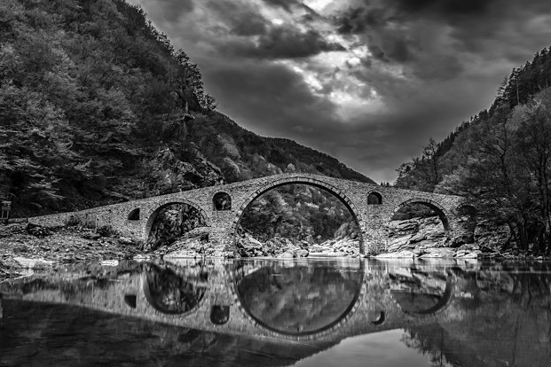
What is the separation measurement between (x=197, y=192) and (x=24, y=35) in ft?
60.0

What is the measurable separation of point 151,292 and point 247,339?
6.17 m

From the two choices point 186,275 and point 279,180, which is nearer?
point 186,275

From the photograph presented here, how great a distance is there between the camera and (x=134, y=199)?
120ft

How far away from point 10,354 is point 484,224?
35590 millimetres

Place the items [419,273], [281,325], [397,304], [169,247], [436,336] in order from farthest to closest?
[169,247], [419,273], [397,304], [281,325], [436,336]

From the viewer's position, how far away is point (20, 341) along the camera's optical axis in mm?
4588

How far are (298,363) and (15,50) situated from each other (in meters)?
34.6

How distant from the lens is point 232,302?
8.32 metres

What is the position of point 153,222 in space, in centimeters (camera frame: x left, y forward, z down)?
(1149, 3666, 370)

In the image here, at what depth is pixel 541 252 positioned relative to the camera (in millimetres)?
21626

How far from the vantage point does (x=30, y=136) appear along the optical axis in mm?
26658

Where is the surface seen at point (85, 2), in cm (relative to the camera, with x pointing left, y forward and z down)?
(2472, 5134, -2371)

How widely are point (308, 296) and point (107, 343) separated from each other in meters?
5.58

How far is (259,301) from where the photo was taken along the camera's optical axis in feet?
28.0

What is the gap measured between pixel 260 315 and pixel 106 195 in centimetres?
3408

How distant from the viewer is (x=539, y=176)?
70.3ft

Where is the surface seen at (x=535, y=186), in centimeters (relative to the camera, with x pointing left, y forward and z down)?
(-1635, 2284, 20)

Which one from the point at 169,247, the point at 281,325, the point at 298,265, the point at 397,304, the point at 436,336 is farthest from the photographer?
the point at 169,247

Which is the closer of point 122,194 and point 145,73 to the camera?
point 122,194

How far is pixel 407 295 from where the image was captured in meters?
8.66

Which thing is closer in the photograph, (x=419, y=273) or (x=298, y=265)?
(x=419, y=273)

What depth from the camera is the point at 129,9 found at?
215ft
